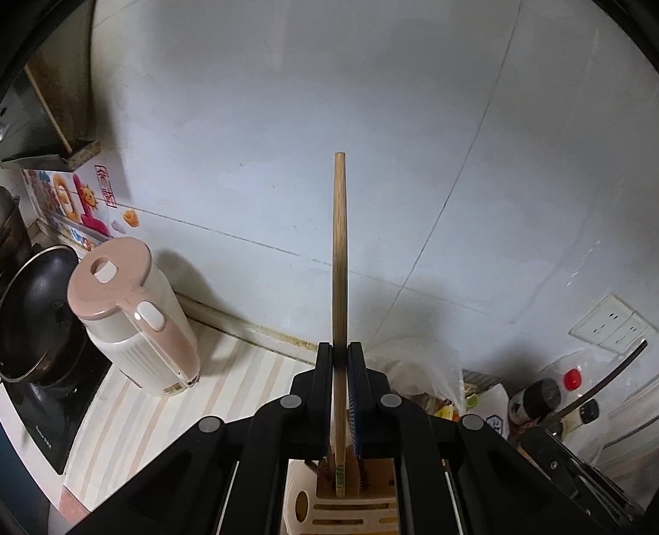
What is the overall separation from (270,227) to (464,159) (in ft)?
0.648

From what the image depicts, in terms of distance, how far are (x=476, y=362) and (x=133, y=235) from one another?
59.8cm

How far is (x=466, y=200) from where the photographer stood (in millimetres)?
192

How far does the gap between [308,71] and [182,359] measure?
29.8 cm

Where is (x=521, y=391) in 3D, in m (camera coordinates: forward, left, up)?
(0.318, -0.321, -0.205)

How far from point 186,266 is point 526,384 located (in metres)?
0.619

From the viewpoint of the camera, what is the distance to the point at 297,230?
265mm

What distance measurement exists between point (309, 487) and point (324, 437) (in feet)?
0.513

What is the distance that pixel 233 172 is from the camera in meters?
0.233

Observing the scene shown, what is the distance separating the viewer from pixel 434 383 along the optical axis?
28.1 centimetres

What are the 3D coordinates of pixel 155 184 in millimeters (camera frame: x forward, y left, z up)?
(268, 219, 106)

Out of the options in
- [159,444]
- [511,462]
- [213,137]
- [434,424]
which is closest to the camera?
[511,462]

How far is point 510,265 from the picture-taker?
0.218 meters

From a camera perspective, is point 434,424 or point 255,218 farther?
point 255,218

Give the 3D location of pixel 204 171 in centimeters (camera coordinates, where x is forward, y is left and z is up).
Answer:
(24.0, 13.0, 10.1)

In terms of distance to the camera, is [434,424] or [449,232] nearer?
[434,424]

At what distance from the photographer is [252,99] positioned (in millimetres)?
179

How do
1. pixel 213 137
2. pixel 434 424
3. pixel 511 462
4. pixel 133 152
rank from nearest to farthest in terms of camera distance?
pixel 511 462, pixel 434 424, pixel 213 137, pixel 133 152

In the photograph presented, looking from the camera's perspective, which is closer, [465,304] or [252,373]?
[465,304]

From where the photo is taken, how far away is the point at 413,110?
157 mm

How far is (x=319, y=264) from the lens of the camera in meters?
0.289

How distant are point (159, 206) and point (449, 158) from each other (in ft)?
1.115

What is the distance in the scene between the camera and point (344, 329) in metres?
0.121
